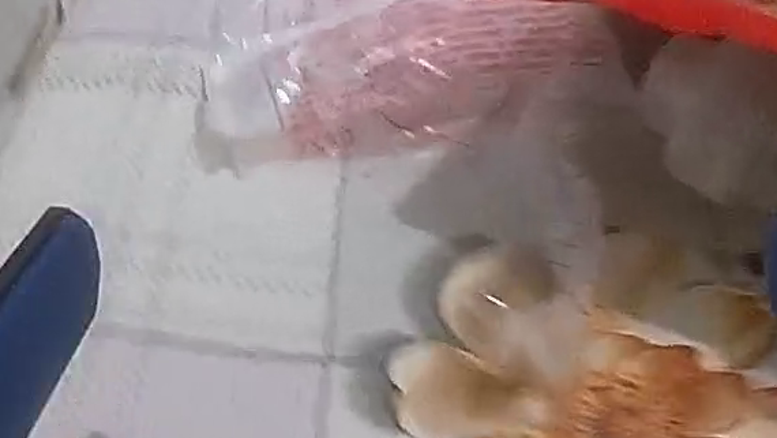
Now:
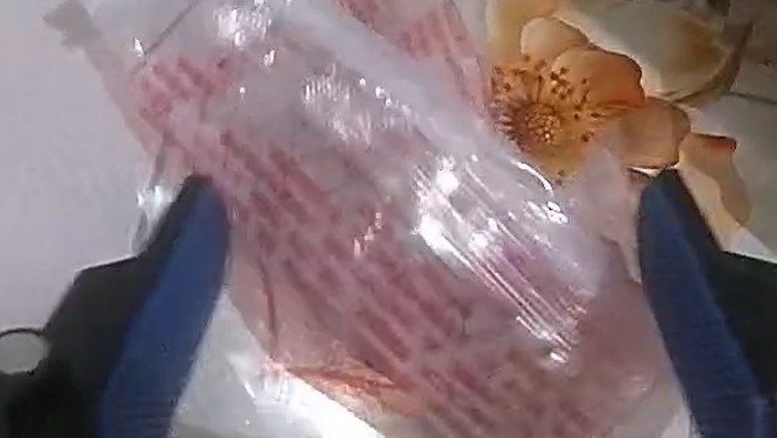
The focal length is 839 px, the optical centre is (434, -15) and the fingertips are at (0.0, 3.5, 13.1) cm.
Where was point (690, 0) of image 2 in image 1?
[730, 274]
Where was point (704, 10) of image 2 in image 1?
[744, 279]
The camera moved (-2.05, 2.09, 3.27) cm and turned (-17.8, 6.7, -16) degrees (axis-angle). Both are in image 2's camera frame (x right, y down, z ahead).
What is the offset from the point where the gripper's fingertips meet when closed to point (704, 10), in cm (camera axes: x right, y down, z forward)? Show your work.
In image 1: (744, 279)
Lens distortion: too large to triangulate
Depth by eye ~ 18.0 cm
Right of the camera ~ 6.0 cm
Down from the camera ~ 0.6 cm
From the fingertips = (right, down, depth) - fingertips = (6.0, 0.6, 18.0) - (0.0, 3.5, 13.1) = (6.0, -2.9, 4.9) cm
Is that point where the fingertips would close? no
